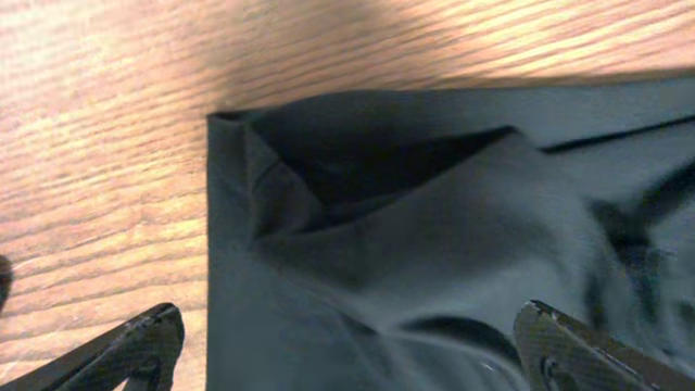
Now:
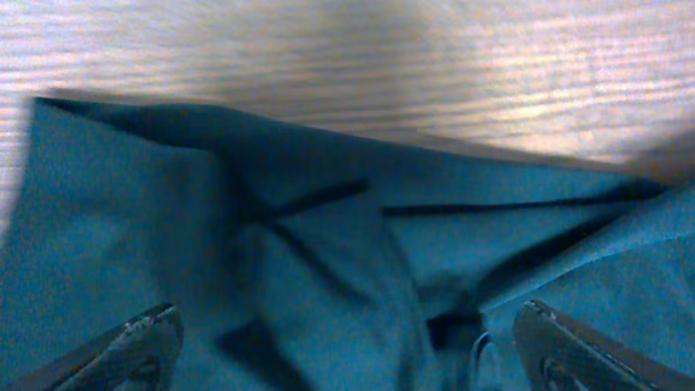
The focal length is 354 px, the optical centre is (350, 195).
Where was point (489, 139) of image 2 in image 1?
[621, 64]
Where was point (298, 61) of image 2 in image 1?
[417, 28]
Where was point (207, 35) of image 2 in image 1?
[331, 22]
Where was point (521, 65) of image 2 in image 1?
out of view
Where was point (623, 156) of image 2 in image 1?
out of view
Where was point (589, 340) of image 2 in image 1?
on the gripper
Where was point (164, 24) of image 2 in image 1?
[291, 21]
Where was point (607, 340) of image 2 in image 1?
on the gripper
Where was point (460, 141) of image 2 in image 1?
[591, 72]
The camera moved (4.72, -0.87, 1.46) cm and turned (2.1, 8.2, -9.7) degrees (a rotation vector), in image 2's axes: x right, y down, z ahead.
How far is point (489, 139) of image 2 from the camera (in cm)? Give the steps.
Same point in image 1: (621, 64)
Lens distortion: small
Corrected for the turn = (621, 64) rotated by (-2.1, -8.2, 9.7) degrees = (561, 128)
Shift in x = 561 - 489 = 72 px
Pixels from centre = 561 - 350 = 211 px
Depth = (focal length * move right - pixels from centre * move ahead) / shift = (354 * 4.72 - 211 * 1.46) / 72 = (1670.88 - 308.06) / 72 = 1362.82 / 72 = 18.9 cm
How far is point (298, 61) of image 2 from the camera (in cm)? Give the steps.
Same point in image 1: (417, 28)
Lens distortion: small
Corrected for the turn = (417, 28) rotated by (-2.1, -8.2, 9.7) degrees = (390, 56)
Shift in x = 390 - 298 = 92 px
Pixels from centre = 390 - 350 = 40 px
Depth = (focal length * move right - pixels from centre * move ahead) / shift = (354 * 4.72 - 40 * 1.46) / 92 = (1670.88 - 58.4) / 92 = 1612.48 / 92 = 17.5 cm
